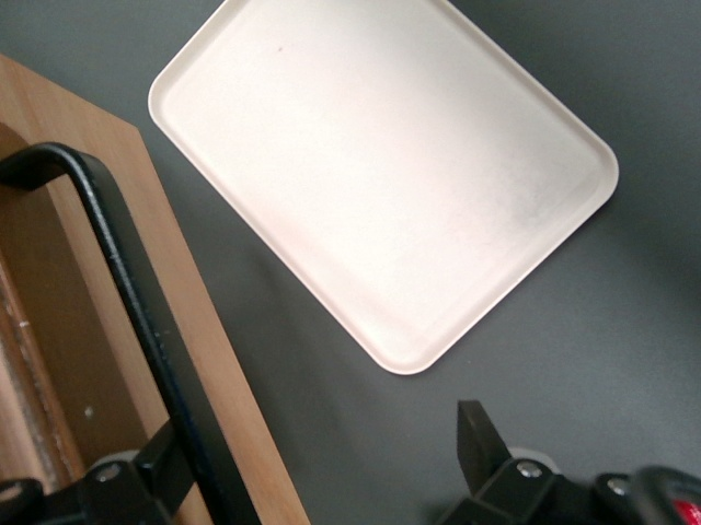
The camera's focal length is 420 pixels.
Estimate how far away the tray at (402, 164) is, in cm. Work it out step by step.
Physical size ≈ 27.3 cm
Edge pixels: (266, 241), (484, 36)
Size in the image = √((484 − 266)² + (241 − 36)²) = 299 px
Depth = focal length × physical size ÷ size in the image = 420 × 27.3 ÷ 299 = 38.3 cm
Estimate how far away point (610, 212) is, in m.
0.36
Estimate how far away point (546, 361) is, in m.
0.37
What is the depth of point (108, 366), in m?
0.15
